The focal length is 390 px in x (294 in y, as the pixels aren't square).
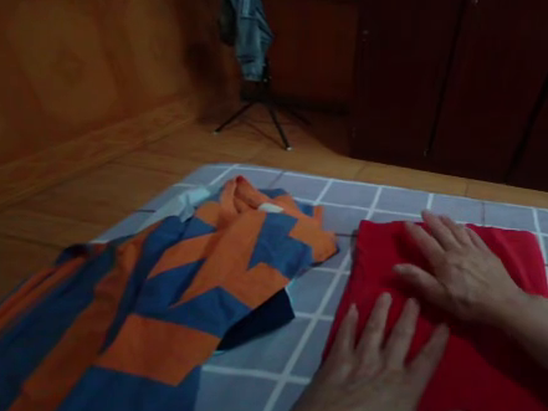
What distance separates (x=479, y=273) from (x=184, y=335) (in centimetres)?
24.3

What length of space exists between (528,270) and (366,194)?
0.803 feet

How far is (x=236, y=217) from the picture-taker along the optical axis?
1.508 ft

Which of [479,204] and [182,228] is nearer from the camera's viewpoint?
[182,228]

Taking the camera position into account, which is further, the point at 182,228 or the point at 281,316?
the point at 182,228

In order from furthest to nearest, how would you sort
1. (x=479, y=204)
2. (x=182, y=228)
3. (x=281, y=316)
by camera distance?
(x=479, y=204) → (x=182, y=228) → (x=281, y=316)

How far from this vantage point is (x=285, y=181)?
0.591m

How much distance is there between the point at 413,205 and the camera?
51.3cm

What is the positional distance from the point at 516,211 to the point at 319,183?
281 mm

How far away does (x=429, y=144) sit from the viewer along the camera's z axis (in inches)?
60.55

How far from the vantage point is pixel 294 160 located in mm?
1818

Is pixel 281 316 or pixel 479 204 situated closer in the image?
pixel 281 316

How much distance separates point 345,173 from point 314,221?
123.0 cm

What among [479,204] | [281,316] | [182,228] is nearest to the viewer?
[281,316]

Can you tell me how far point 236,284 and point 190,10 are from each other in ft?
6.263

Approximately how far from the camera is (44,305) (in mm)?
444

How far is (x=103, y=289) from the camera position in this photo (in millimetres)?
429

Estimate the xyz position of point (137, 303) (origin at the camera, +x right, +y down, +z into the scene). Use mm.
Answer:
(-92, 93, 388)

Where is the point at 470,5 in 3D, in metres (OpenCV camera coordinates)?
(0.593, -0.853, 1.013)

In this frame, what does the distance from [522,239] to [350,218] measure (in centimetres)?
21.3

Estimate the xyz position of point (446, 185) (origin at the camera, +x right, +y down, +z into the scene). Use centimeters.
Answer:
(67.9, -7.8, 150.4)

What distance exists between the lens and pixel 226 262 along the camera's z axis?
408 mm

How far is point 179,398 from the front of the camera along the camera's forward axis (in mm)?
362
